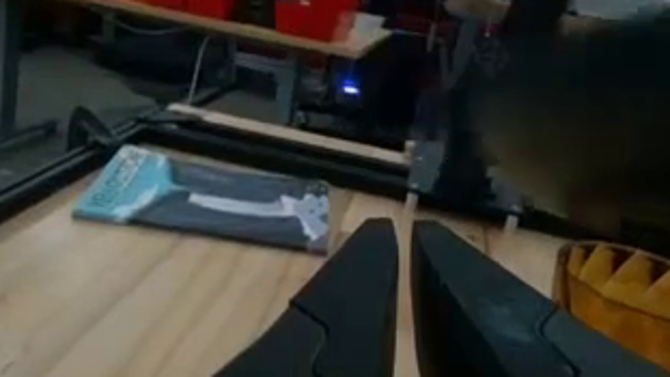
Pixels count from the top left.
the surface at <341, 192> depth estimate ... 76.0 centimeters
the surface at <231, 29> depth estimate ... 229.9 centimeters
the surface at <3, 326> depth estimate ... 43.0 centimeters
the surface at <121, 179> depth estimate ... 66.1 centimeters
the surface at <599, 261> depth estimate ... 40.7 centimeters
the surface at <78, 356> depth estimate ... 41.7 centimeters
